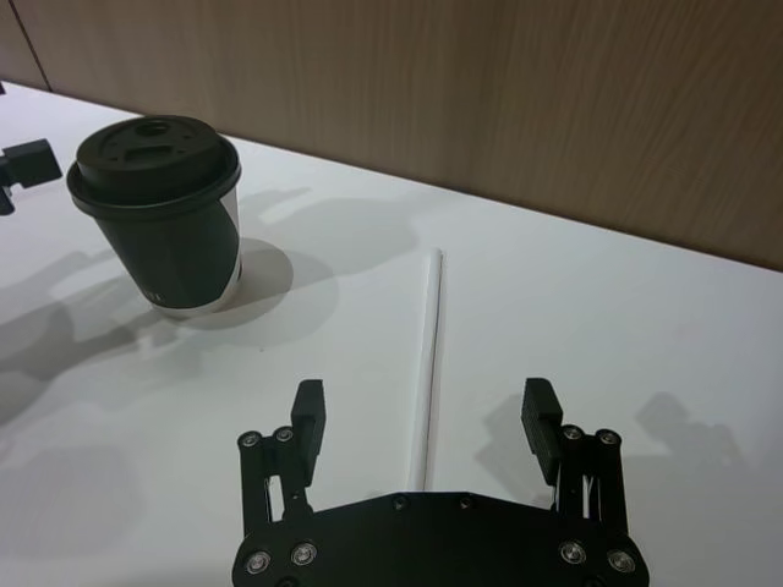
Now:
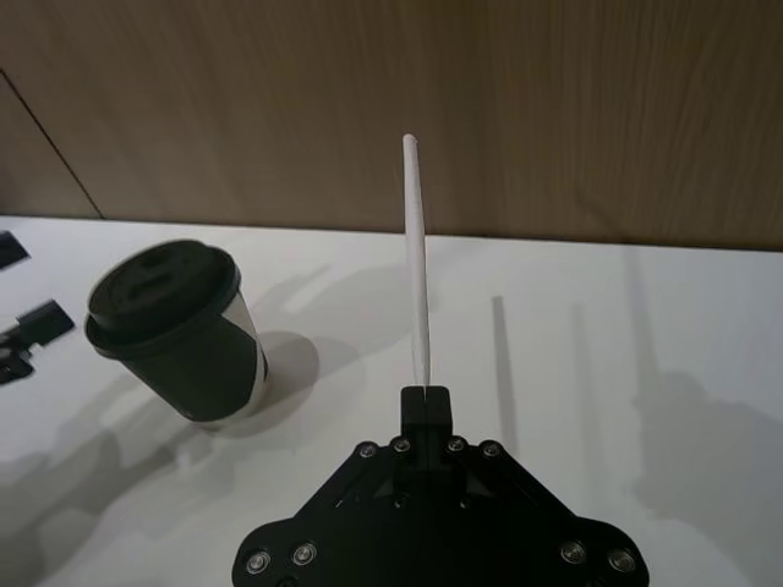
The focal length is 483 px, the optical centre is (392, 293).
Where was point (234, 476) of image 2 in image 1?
[198, 364]
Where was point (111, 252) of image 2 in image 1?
hidden
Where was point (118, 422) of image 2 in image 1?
[71, 297]
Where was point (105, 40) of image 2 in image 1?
out of view
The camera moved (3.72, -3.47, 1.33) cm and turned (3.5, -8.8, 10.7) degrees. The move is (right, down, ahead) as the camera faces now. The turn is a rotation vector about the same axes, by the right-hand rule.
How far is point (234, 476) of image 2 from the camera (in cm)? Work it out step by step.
Match in image 1: (198, 364)
Lens distortion: small
Without the rotation = (198, 364) rotated by (-3.5, 8.8, -10.7) degrees = (296, 417)
Parallax in x = 296 − 234 = 62 px
Pixels from centre = 296 − 392 = -96 px
Depth = (focal length × move right − pixels from centre × move ahead) ÷ parallax = (483 × 3.72 − (-96) × 1.33) ÷ 62 = (1796.76 − (-127.68)) ÷ 62 = 1924.44 ÷ 62 = 31.0 cm
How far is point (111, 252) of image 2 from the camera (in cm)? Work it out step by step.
Match in image 1: hidden, so can't triangulate
Depth by eye ≈ 56.7 cm
